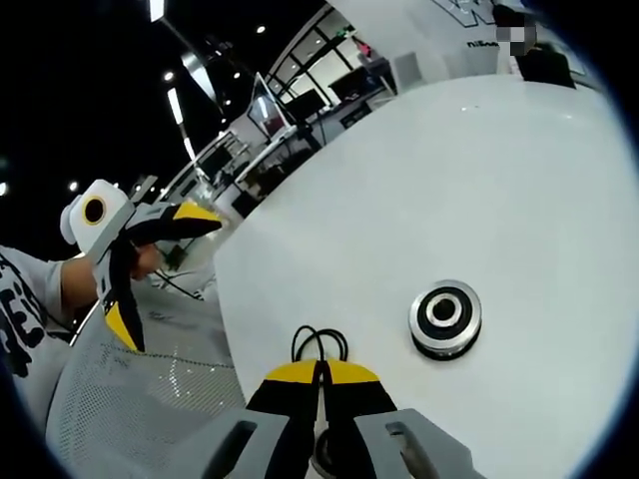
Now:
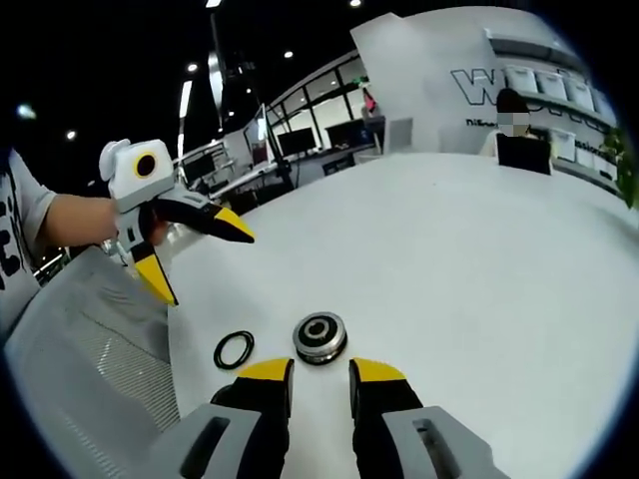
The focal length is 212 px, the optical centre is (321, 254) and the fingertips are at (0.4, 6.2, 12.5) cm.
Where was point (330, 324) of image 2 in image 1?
[463, 304]
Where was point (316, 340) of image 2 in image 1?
[447, 330]
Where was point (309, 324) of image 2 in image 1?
[430, 305]
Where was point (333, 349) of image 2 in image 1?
[469, 339]
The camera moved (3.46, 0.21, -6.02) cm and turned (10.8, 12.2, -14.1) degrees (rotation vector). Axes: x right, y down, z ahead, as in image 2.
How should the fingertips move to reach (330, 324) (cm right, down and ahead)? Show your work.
Match in image 1: (463, 304)
Lens distortion: too large to triangulate
Depth by eye ~ 15.7 cm
Right of the camera ~ 0.7 cm
Down from the camera ~ 5.5 cm
From the fingertips = (right, down, depth) - fingertips = (0.7, 5.5, 15.7) - (0.4, 6.2, 12.5) = (0.3, -0.7, 3.2) cm
Between the fingers? no
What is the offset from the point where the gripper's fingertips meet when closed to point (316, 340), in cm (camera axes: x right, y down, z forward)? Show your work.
Match in image 1: (447, 330)
Lens distortion: too large to triangulate
Depth by eye ~ 14.9 cm
Right of the camera ~ -0.4 cm
Down from the camera ~ 6.5 cm
From the fingertips = (right, down, depth) - fingertips = (-0.4, 6.5, 14.9) - (0.4, 6.2, 12.5) = (-0.8, 0.3, 2.4) cm
Between the fingers? no
